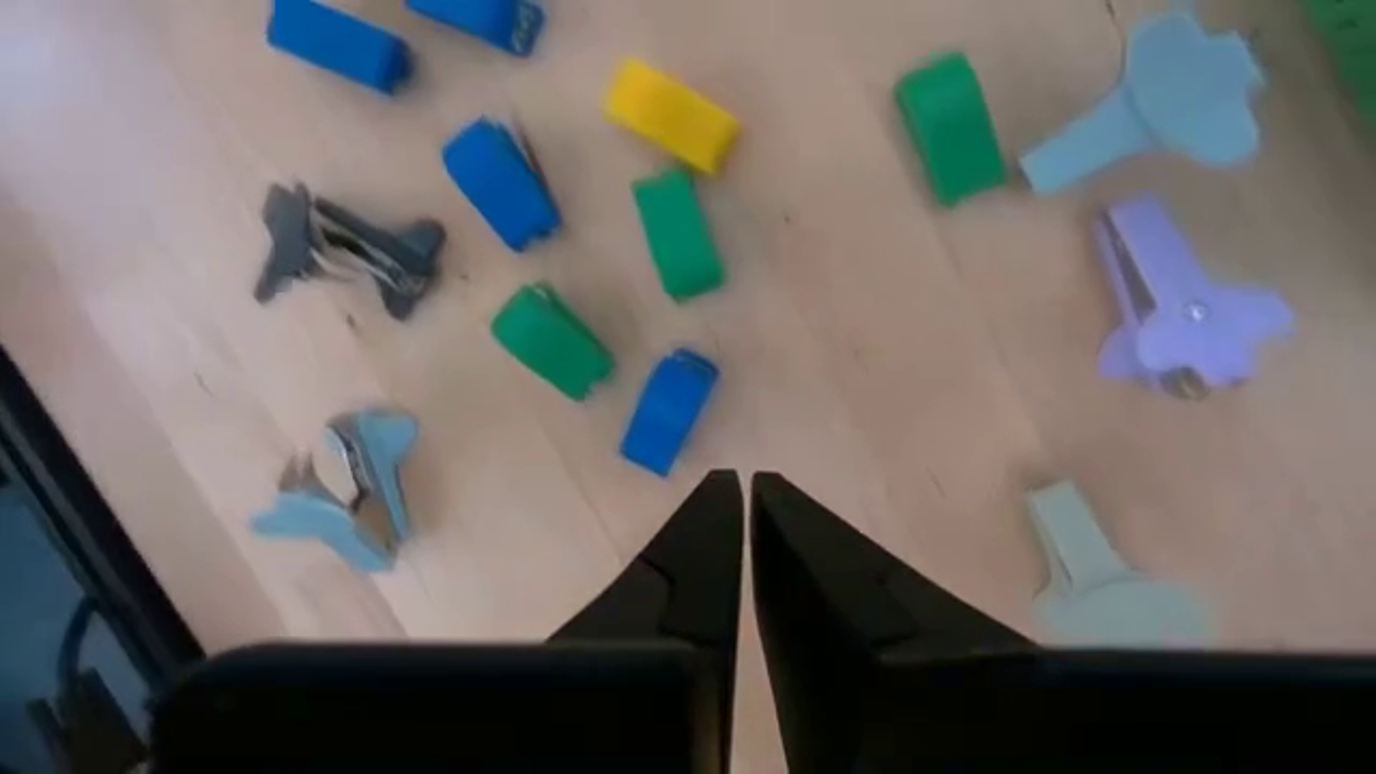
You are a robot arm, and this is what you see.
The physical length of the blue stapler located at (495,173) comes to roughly 38 mm.
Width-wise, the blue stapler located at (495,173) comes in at 23 mm.
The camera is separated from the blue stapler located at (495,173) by 206 mm.
